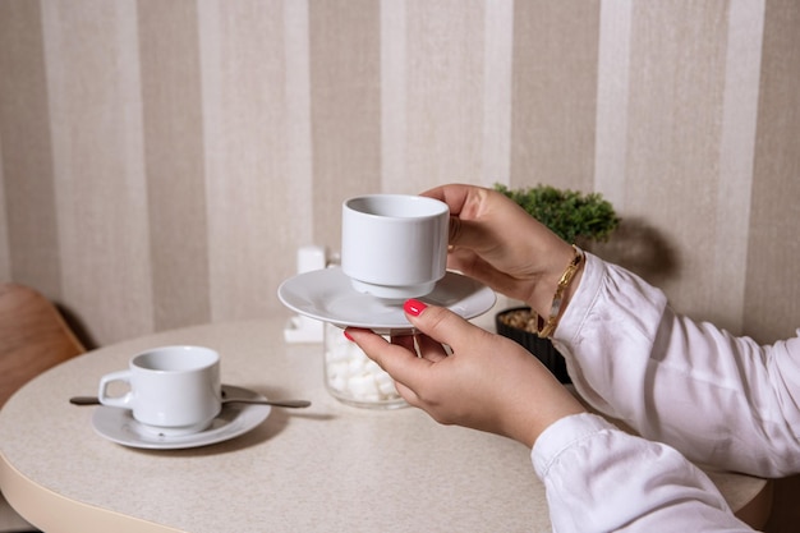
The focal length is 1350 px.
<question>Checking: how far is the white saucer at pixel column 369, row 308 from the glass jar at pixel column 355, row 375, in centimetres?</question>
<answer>17.7</answer>
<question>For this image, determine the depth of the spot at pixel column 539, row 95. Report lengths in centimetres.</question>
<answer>141.1</answer>
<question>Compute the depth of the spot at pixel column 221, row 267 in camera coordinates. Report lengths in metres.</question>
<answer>1.596</answer>
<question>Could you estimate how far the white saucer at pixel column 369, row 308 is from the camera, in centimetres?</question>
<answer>100.0</answer>
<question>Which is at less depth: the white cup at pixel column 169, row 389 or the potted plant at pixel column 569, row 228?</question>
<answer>white cup</answer>
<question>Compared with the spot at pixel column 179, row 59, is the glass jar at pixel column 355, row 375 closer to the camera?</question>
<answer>Yes.</answer>
